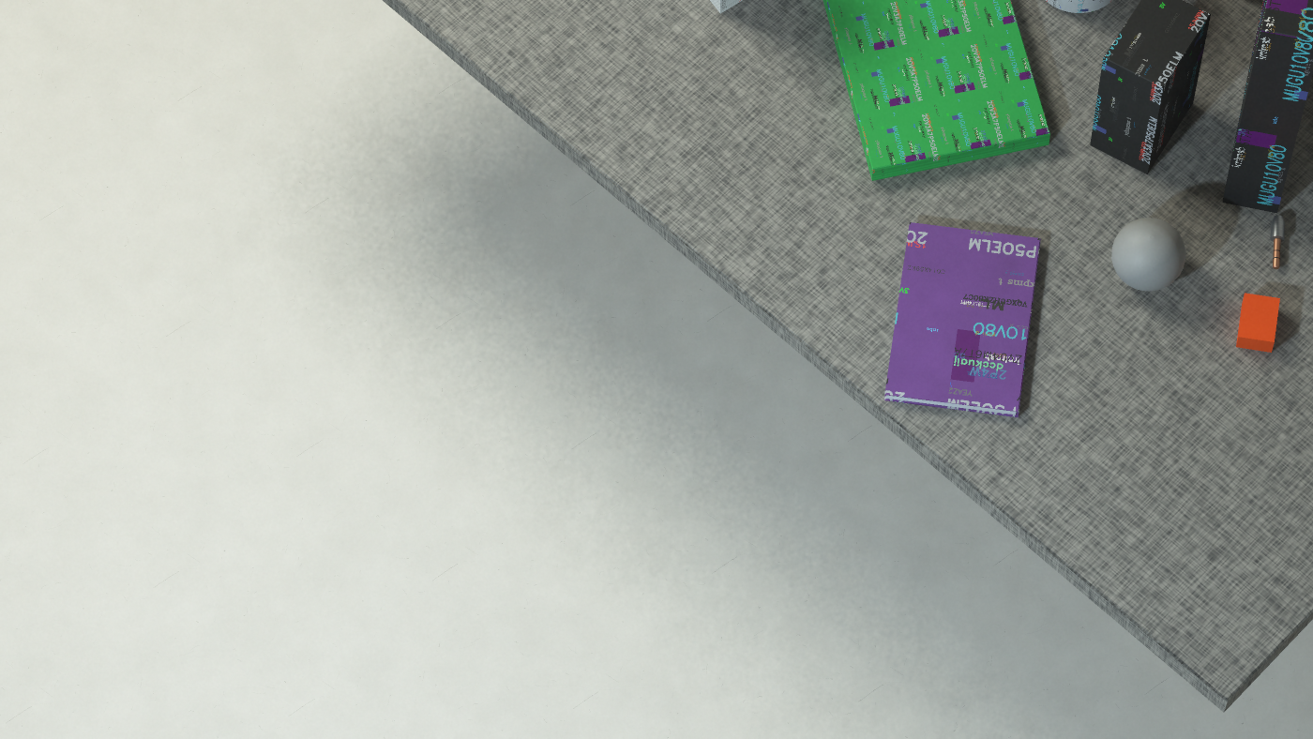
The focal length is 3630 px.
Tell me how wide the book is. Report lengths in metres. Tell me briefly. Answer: Close to 0.12 m.
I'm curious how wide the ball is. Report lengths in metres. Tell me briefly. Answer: Just about 0.07 m.
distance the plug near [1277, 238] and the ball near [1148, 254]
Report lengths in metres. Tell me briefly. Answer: Just about 0.14 m.
